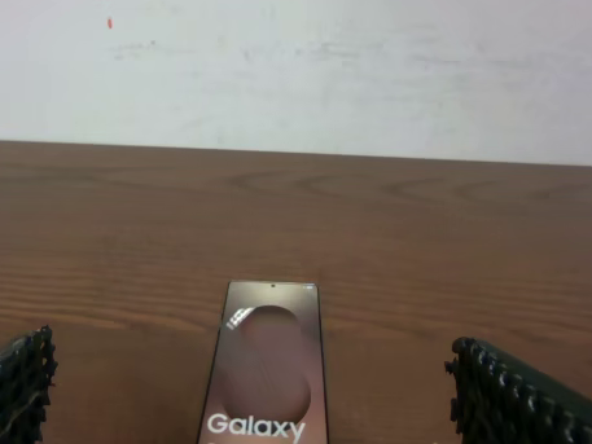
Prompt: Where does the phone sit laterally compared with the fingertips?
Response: Right 0.3 cm

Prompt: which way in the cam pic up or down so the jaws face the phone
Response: Down

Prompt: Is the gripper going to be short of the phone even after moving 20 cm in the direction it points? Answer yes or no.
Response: No

